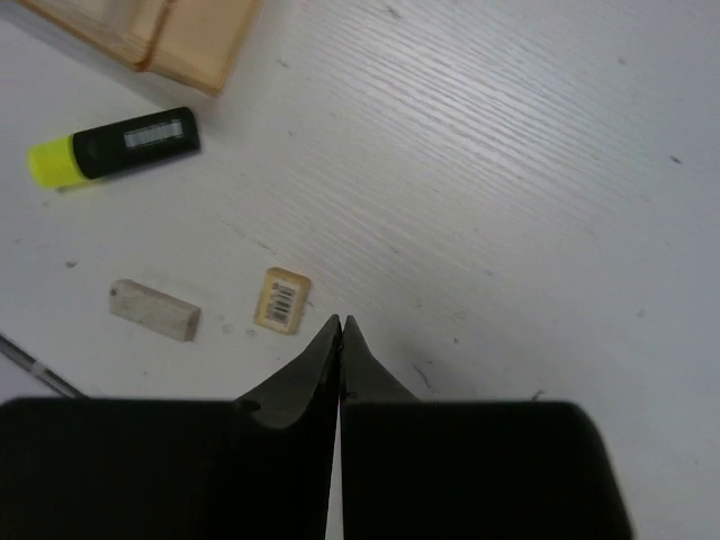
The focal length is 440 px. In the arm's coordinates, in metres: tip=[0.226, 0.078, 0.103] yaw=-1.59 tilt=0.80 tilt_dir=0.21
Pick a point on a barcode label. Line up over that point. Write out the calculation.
Barcode label: at (171, 129)
Where the gripper would land: (387, 288)
Gap right in the image ≈ -0.118 m
Gap up in the image ≈ 0.084 m
Image right, in the arm's axes = (cos(yaw), sin(yaw)) = (cos(-1.59), sin(-1.59)) = (-0.019, -1.000)
Image up, in the arm's axes = (-sin(yaw), cos(yaw)) = (1.000, -0.019)
Move = gap right × image right + gap up × image up = -0.118 × (-0.019, -1.000) + 0.084 × (1.000, -0.019) = (0.086, 0.116) m
Target = tip + move = (0.226, 0.078) + (0.086, 0.116) = (0.312, 0.194) m
Distance to move = √(0.086² + 0.116²) = 0.144 m
Lined up before the move (within 0.02 m)? 0.144 ≥ 0.02, so no
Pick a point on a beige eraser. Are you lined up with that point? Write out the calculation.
Beige eraser: at (284, 293)
Where the gripper would land: (387, 288)
Gap right in the image ≈ -0.054 m
Gap up in the image ≈ -0.003 m
Image right, in the arm's axes = (cos(yaw), sin(yaw)) = (cos(-1.59), sin(-1.59)) = (-0.019, -1.000)
Image up, in the arm's axes = (-sin(yaw), cos(yaw)) = (1.000, -0.019)
Move = gap right × image right + gap up × image up = -0.054 × (-0.019, -1.000) + (-0.003) × (1.000, -0.019) = (-0.002, 0.054) m
Target = tip + move = (0.226, 0.078) + (-0.002, 0.054) = (0.224, 0.132) m
Distance to move = √((-0.002)² + 0.054²) = 0.054 m
Lined up (within 0.02 m)? 0.054 ≥ 0.02, so no
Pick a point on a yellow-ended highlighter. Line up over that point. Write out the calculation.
Yellow-ended highlighter: at (86, 156)
Where the gripper would land: (387, 288)
Gap right in the image ≈ -0.170 m
Gap up in the image ≈ 0.071 m
Image right, in the arm's axes = (cos(yaw), sin(yaw)) = (cos(-1.59), sin(-1.59)) = (-0.019, -1.000)
Image up, in the arm's axes = (-sin(yaw), cos(yaw)) = (1.000, -0.019)
Move = gap right × image right + gap up × image up = -0.170 × (-0.019, -1.000) + 0.071 × (1.000, -0.019) = (0.074, 0.169) m
Target = tip + move = (0.226, 0.078) + (0.074, 0.169) = (0.300, 0.247) m
Distance to move = √(0.074² + 0.169²) = 0.184 m
Lined up before the move (within 0.02 m)? 0.184 ≥ 0.02, so no
